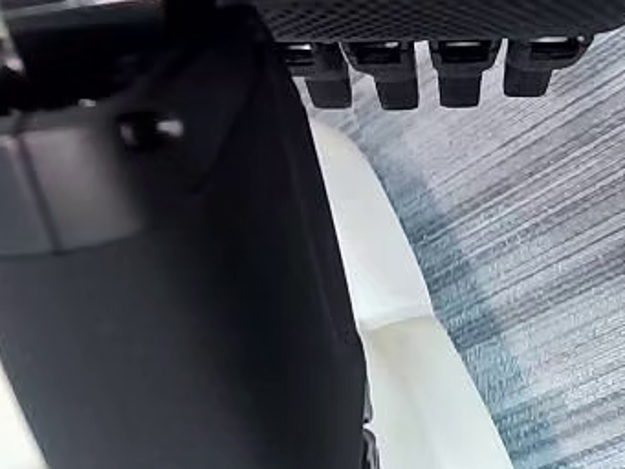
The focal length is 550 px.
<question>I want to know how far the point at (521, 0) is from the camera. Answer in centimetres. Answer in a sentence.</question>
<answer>The estimated depth of the point at (521, 0) from the camera is 6.1 cm.</answer>
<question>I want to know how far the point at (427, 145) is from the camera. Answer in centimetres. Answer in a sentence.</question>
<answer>The estimated depth of the point at (427, 145) from the camera is 65.4 cm.</answer>
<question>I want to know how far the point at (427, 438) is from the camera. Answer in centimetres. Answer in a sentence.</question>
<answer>The estimated depth of the point at (427, 438) from the camera is 39.9 cm.</answer>
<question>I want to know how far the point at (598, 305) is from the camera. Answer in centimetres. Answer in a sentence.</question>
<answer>The estimated depth of the point at (598, 305) from the camera is 55.5 cm.</answer>
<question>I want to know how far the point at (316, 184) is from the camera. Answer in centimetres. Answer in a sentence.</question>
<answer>The estimated depth of the point at (316, 184) from the camera is 6.8 cm.</answer>
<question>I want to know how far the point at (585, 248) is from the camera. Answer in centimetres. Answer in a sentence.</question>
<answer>The estimated depth of the point at (585, 248) from the camera is 55.9 cm.</answer>
